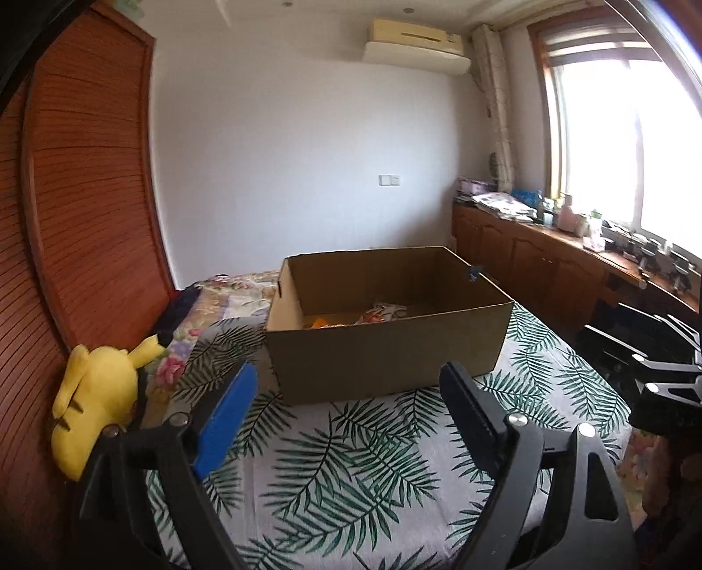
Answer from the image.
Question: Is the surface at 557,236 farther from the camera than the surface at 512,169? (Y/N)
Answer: N

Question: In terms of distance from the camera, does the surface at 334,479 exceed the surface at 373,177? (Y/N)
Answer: N

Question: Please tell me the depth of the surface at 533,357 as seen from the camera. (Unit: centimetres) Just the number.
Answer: 36.6

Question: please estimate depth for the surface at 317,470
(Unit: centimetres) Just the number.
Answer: 23.9

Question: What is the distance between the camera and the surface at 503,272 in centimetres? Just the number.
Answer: 166.0

